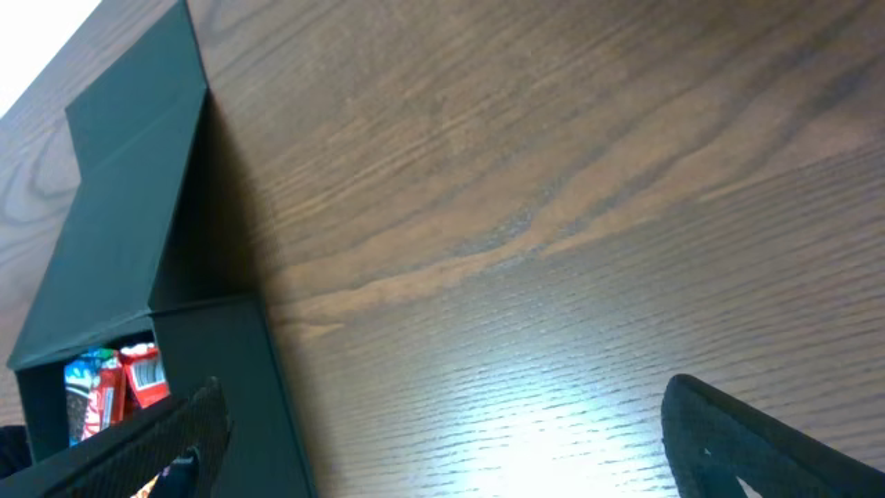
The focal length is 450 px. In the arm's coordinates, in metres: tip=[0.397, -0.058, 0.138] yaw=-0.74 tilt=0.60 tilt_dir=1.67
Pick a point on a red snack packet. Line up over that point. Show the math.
Red snack packet: at (143, 365)
Going straight down, the gripper lands at: (571, 305)
Error right in the picture ≈ -0.295 m
Error up in the picture ≈ -0.064 m
Picture right, in the arm's axes = (cos(yaw), sin(yaw)) = (cos(-0.74), sin(-0.74)) = (0.738, -0.674)
Picture up, in the arm's axes = (-sin(yaw), cos(yaw)) = (0.674, 0.738)
Move = error right · picture right + error up · picture up = -0.295 · (0.738, -0.674) + (-0.064) · (0.674, 0.738) = (-0.261, 0.152) m
Target = tip + move = (0.397, -0.058) + (-0.261, 0.152) = (0.136, 0.094) m
Length of the move = √((-0.261)² + 0.152²) = 0.302 m
Lined up to begin with (within 0.02 m)? 0.302 ≥ 0.02, so no
